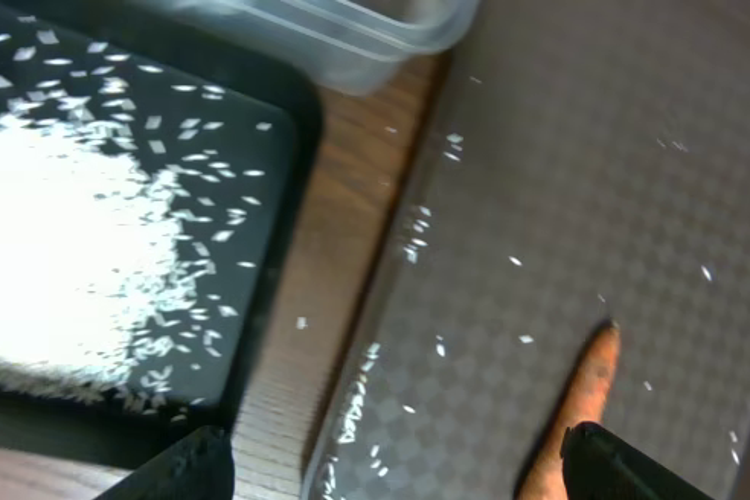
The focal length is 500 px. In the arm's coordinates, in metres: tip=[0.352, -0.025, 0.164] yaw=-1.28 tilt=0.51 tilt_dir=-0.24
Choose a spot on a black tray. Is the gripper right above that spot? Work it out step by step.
Black tray: pixel (653, 124)
Going straight down, the gripper lands at: (303, 332)
Error right in the picture ≈ 0.213 m
Error up in the picture ≈ 0.125 m
Picture right, in the arm's axes = (cos(yaw), sin(yaw)) = (cos(-1.28), sin(-1.28)) = (0.287, -0.958)
Picture up, in the arm's axes = (-sin(yaw), cos(yaw)) = (0.958, 0.287)
Move = error right × picture right + error up × picture up = 0.213 × (0.287, -0.958) + 0.125 × (0.958, 0.287) = (0.181, -0.168) m
Goal = tip + move = (0.352, -0.025) + (0.181, -0.168) = (0.533, -0.193) m
Distance to move = √(0.181² + (-0.168)²) = 0.247 m
Lined up (within 0.02 m)? 0.247 ≥ 0.02, so no
